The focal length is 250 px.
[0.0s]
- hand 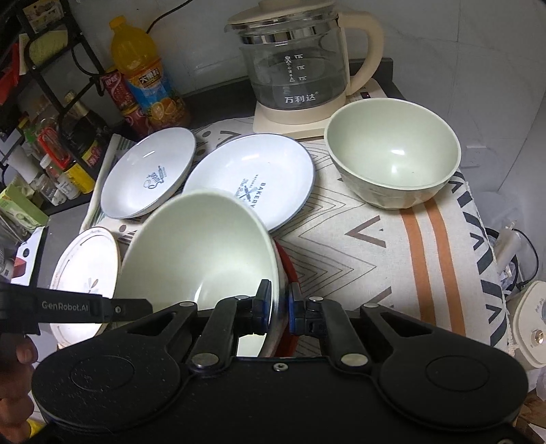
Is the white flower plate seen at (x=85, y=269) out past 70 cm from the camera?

nope

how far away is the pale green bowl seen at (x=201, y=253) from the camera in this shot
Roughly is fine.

around 20 cm

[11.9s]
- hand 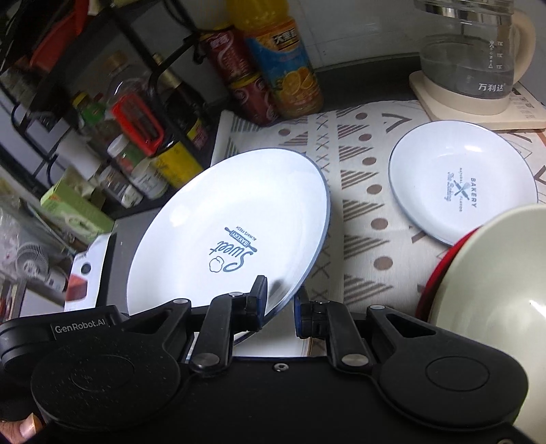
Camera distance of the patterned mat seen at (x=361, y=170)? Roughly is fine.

around 29 cm

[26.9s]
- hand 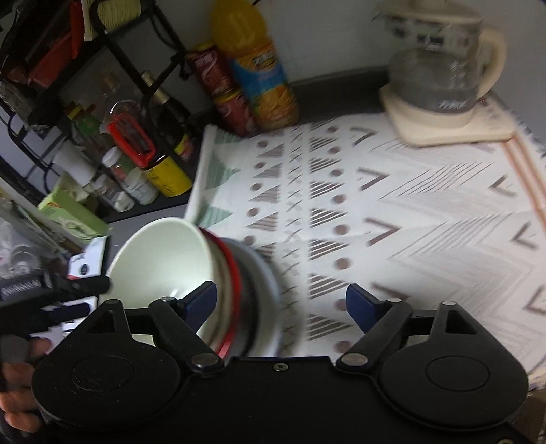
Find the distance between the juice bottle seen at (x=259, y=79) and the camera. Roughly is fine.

around 34 cm

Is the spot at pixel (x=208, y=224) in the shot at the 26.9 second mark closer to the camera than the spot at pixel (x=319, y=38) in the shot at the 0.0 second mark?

nope

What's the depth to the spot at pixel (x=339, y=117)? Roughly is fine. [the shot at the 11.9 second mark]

around 35 cm

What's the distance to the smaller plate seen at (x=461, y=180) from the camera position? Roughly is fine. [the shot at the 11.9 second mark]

around 23 cm

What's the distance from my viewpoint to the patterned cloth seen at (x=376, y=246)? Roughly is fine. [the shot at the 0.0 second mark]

around 25 cm

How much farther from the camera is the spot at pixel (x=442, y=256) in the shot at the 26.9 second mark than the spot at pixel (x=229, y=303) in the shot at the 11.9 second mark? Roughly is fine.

15 cm

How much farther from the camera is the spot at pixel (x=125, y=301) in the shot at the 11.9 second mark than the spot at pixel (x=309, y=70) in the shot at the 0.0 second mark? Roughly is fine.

6 cm

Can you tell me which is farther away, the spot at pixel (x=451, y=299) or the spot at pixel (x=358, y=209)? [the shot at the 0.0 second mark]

the spot at pixel (x=358, y=209)

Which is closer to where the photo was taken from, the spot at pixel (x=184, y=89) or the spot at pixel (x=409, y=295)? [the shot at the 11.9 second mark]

the spot at pixel (x=409, y=295)

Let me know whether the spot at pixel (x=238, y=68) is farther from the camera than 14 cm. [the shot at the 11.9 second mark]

yep

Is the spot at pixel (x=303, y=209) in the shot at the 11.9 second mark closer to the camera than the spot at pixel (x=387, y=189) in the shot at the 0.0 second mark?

yep

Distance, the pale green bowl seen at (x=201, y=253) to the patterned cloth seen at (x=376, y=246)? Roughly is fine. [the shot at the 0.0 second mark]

around 17 cm

